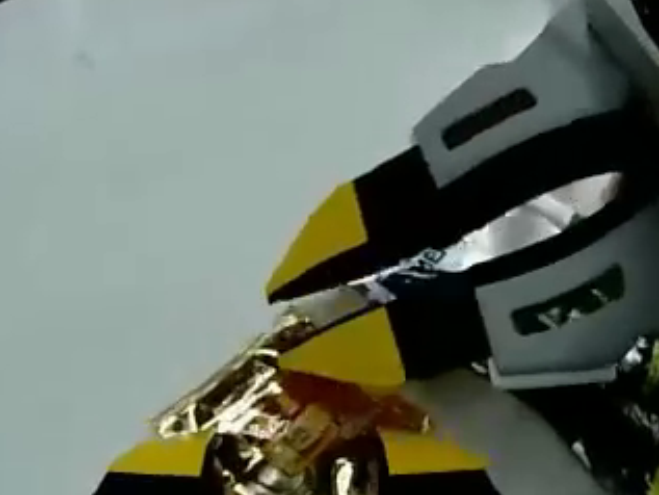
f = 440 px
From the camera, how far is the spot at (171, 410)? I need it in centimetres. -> 13
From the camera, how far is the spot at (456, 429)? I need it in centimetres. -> 13
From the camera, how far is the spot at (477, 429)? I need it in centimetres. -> 13
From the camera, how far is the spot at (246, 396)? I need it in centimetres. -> 13
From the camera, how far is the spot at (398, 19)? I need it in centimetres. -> 39
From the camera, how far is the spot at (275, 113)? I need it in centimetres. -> 25
